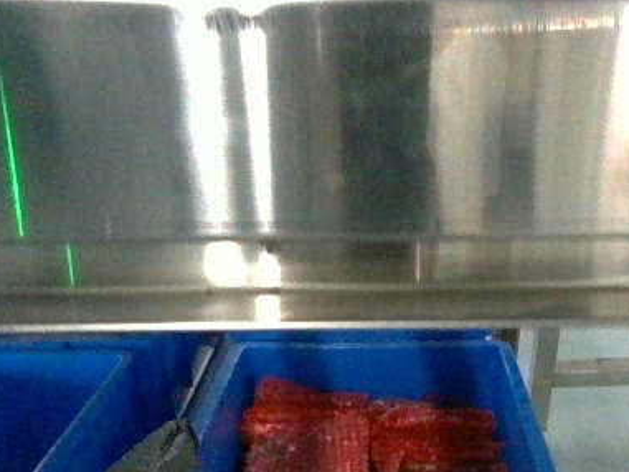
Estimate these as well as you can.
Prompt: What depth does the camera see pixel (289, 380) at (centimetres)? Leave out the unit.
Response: 77.4

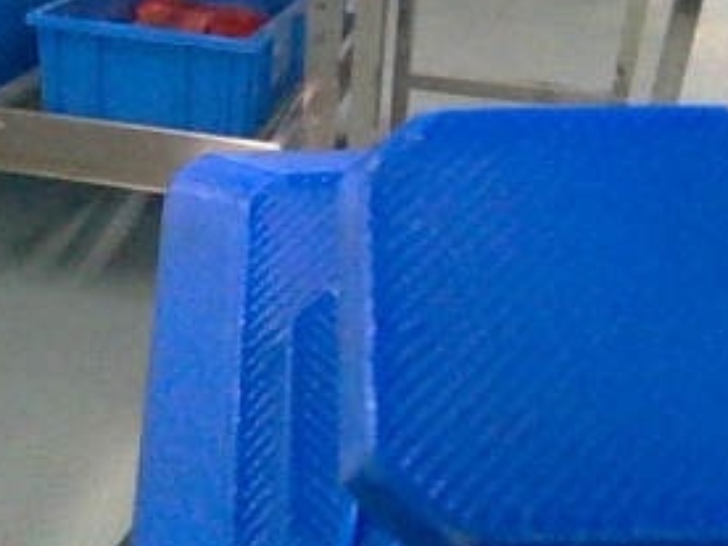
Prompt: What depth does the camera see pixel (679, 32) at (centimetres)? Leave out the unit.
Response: 156.1

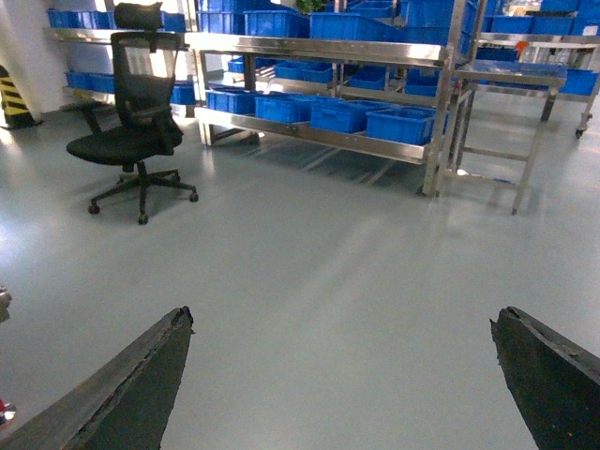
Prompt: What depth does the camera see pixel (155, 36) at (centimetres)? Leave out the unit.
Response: 210.8

